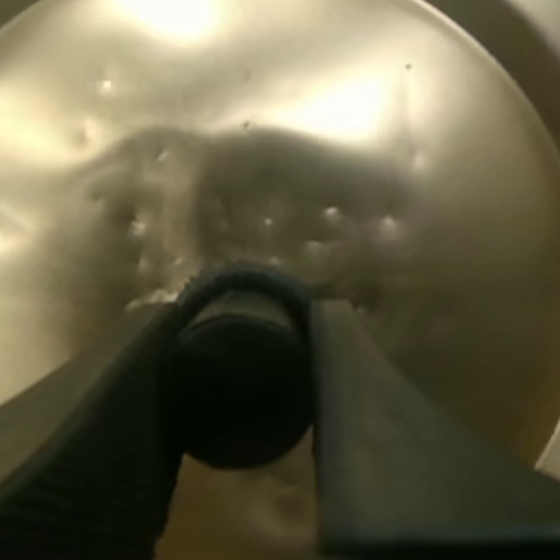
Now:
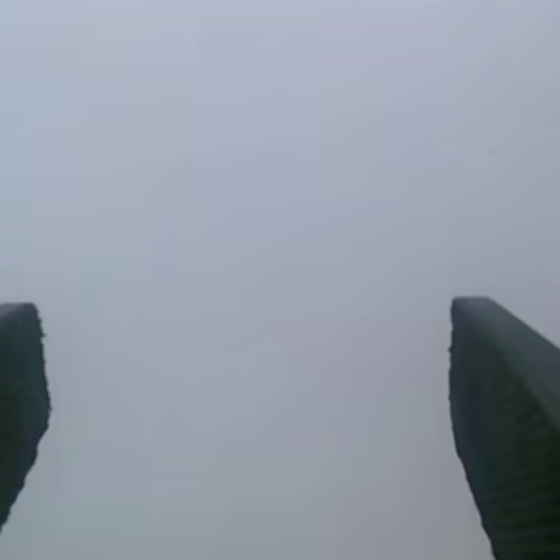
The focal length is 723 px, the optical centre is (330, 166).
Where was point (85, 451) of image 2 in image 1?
hidden
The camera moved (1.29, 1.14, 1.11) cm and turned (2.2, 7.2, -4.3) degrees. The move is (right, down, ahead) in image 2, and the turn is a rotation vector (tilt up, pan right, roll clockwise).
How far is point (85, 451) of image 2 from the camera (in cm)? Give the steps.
Match in image 1: hidden, so can't triangulate
Estimated depth ≈ 39.4 cm
